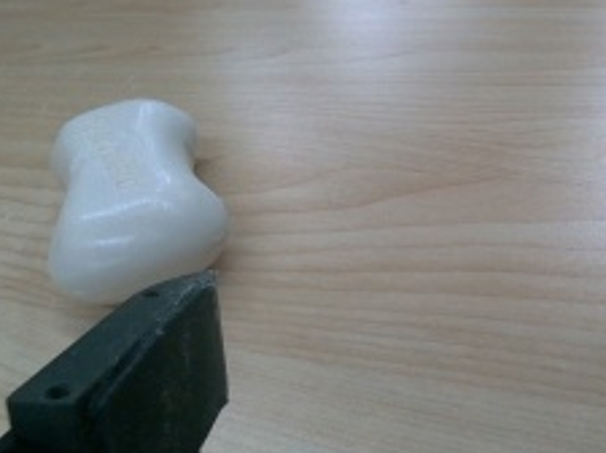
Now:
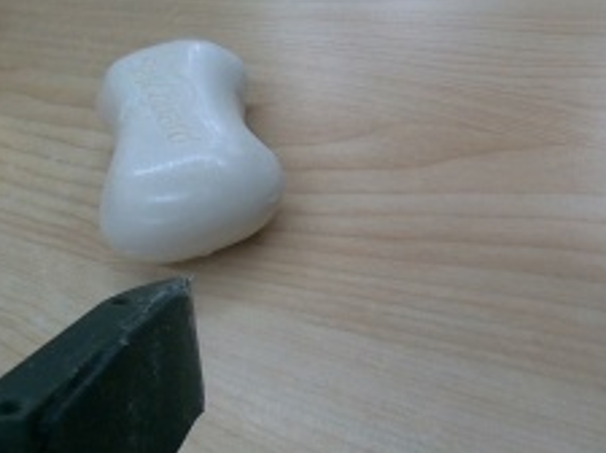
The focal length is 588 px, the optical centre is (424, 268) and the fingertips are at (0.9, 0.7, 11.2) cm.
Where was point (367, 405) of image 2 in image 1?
[307, 424]
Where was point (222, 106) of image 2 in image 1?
[170, 156]
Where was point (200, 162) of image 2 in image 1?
[147, 205]
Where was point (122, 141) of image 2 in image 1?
[72, 190]
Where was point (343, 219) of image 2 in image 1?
[287, 256]
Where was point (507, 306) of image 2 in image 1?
[442, 324]
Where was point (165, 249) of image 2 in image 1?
[112, 289]
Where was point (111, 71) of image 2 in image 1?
[64, 130]
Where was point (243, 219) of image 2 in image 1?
[189, 257]
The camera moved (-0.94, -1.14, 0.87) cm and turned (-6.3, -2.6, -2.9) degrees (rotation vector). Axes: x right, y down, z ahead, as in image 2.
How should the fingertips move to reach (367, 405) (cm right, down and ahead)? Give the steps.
Match in image 1: (307, 424)
Lens distortion: small
With the camera's turn undone = (307, 424) rotated by (6.3, 2.6, 2.9) degrees = (331, 350)
Disparity in y = 350 - 405 = -55 px
Pixels from centre = 350 - 268 = 82 px
Depth = (focal length × move down - pixels from centre × move ahead) / disparity = (588 × (-1.14) - 82 × 0.87) / (-55) = (-670.32 - 71.34) / (-55) = -741.66 / (-55) = 13.5 cm
Right of the camera = (x - centre x) × depth / focal length = (367 - 424) × 13.5 / 588 = -1.3 cm
Down from the camera = (y - centre y) × depth / focal length = (405 - 268) × 13.5 / 588 = 3.1 cm
Offset = (right, down, depth) - fingertips = (-1.3, 3.1, 13.5) - (0.9, 0.7, 11.2) = (-2.2, 2.4, 2.3) cm
If I closed now, would that point be between the fingertips? no
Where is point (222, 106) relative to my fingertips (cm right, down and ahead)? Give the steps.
Match in image 1: (170, 156)
Lens distortion: small
With the camera's turn undone = (170, 156) rotated by (6.3, 2.6, 2.9) degrees = (202, 78)
Disparity in y = 78 - 106 = -28 px
Pixels from centre = 78 - 268 = -190 px
Depth = (focal length × move down - pixels from centre × move ahead) / disparity = (588 × (-1.14) - (-190) × 0.87) / (-28) = (-670.32 - (-165.3)) / (-28) = -505.02 / (-28) = 18.0 cm
Right of the camera = (x - centre x) × depth / focal length = (222 - 424) × 18.0 / 588 = -6.2 cm
Down from the camera = (y - centre y) × depth / focal length = (106 - 268) × 18.0 / 588 = -5.0 cm
Offset = (right, down, depth) - fingertips = (-6.2, -5.0, 18.0) - (0.9, 0.7, 11.2) = (-7.1, -5.7, 6.8) cm
If I closed now, would that point be between the fingertips? no
